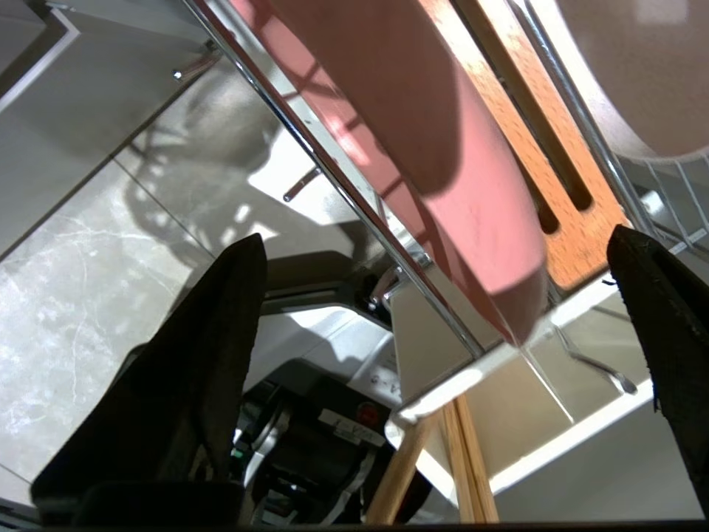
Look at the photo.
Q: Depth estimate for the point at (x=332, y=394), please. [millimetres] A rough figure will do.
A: around 637 mm
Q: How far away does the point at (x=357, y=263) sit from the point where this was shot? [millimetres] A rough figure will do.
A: around 820 mm
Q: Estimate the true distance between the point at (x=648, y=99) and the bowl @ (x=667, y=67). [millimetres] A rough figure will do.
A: around 15 mm
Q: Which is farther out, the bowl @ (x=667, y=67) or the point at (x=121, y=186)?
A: the point at (x=121, y=186)
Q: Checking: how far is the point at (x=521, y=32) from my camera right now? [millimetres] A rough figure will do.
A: around 177 mm
